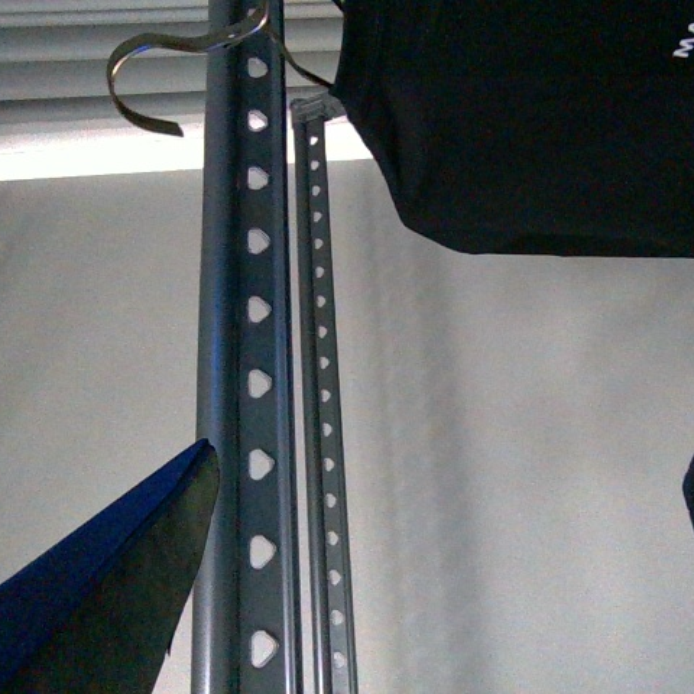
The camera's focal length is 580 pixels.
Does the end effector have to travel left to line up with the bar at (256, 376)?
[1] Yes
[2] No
1
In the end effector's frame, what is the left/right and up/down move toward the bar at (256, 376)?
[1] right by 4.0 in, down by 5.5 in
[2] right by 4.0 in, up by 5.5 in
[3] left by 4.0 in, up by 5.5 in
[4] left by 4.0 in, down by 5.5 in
4
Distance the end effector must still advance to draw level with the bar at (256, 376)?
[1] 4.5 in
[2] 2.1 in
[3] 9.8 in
3
